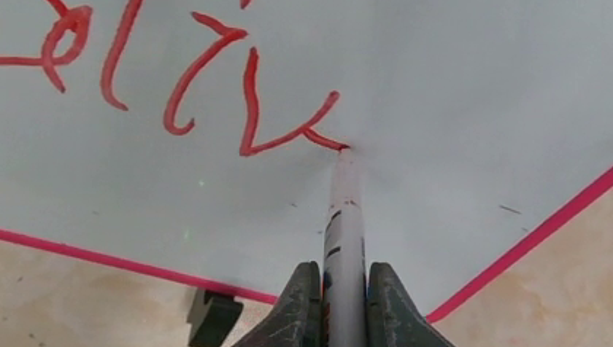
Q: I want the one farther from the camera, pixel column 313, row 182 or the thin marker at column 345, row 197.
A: pixel column 313, row 182
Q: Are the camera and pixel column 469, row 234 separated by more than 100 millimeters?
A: yes
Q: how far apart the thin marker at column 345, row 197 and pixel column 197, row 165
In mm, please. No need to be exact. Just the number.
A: 55
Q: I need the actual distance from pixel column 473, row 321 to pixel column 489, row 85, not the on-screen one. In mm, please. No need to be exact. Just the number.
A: 188
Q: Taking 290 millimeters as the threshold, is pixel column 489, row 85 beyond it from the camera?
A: no
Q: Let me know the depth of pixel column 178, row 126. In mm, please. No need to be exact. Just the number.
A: 184
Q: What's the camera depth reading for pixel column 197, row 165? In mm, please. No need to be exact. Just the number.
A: 196
